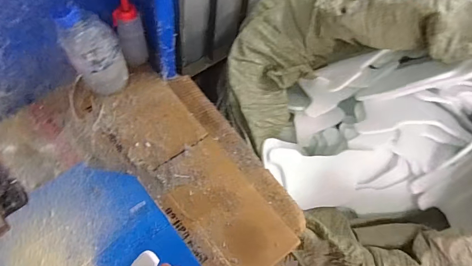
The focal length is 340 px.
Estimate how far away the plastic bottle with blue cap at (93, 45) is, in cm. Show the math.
Edges: (69, 5), (117, 92)
Physical span ≈ 16.6 cm
Apparent span = √((117 - 69)² + (92 - 5)²) = 99 px
Depth = focal length · physical span / apparent span = 340 · 16.6 / 99 = 57.0 cm
